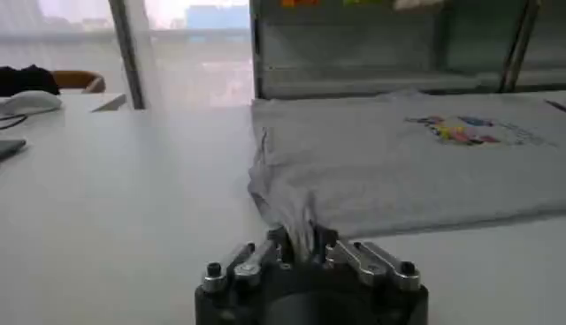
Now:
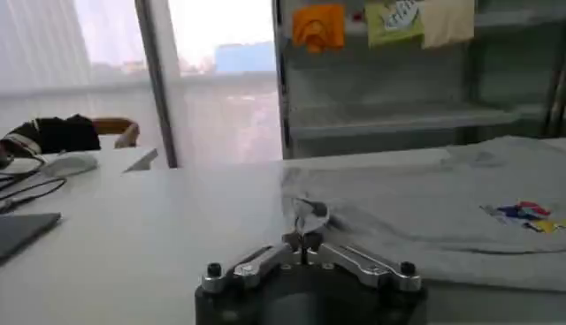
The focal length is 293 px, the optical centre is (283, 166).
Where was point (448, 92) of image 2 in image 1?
[418, 58]
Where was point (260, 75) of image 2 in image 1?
[233, 33]
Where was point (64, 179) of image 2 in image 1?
[24, 116]
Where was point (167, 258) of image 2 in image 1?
[139, 175]
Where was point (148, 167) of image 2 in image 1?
[116, 109]
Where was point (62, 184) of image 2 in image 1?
[22, 120]
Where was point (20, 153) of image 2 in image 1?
out of view
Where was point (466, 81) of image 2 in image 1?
[435, 48]
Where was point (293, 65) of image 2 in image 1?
[267, 22]
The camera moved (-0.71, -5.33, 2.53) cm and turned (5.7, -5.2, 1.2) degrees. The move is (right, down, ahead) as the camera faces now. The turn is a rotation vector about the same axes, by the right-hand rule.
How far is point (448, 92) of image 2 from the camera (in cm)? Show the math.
Same point in image 1: (418, 58)
Lens distortion: small
With the camera's turn undone = (418, 58) rotated by (-5.7, 5.2, -1.2) degrees = (445, 83)
Shift in y = 83 - 92 = -9 px, too small to triangulate
Estimated depth ~ 145.7 cm
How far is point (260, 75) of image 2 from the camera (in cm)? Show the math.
Same point in image 1: (233, 33)
Lens distortion: small
With the camera's turn undone = (233, 33) rotated by (-5.7, 5.2, -1.2) degrees = (259, 69)
Shift in y = 69 - 75 = -6 px, too small to triangulate
Estimated depth ~ 162.2 cm
